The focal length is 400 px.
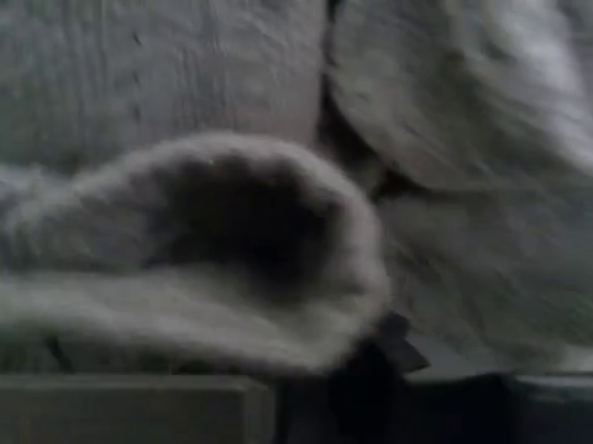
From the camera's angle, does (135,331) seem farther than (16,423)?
Yes

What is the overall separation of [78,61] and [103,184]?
0.081 ft

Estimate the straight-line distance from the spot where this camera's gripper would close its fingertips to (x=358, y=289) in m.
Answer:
0.04

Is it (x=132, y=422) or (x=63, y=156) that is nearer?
(x=132, y=422)

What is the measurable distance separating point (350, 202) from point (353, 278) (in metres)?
0.01

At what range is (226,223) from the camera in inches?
3.22

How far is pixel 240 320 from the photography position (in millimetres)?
75

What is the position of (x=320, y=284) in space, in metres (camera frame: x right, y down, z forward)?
(0.004, 0.012, 0.076)

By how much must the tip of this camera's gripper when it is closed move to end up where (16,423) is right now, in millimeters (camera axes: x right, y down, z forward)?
(-30, 0, -74)

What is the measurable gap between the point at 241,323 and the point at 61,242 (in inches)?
1.49

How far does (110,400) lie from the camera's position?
35 millimetres

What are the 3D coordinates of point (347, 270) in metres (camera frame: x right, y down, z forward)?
(0.009, 0.009, 0.073)

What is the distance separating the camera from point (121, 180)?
73 mm

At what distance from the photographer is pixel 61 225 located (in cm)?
7.3

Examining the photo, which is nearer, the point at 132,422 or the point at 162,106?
the point at 132,422

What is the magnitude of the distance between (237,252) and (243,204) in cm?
1.3

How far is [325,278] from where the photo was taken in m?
0.08

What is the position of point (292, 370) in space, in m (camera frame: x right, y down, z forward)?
(-0.001, 0.024, 0.066)

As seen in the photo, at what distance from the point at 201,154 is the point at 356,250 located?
3.2 centimetres

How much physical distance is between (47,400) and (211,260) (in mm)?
52

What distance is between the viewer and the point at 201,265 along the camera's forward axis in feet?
0.28

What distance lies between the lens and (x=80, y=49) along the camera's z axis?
7.5 cm

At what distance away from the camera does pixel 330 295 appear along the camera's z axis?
74 millimetres
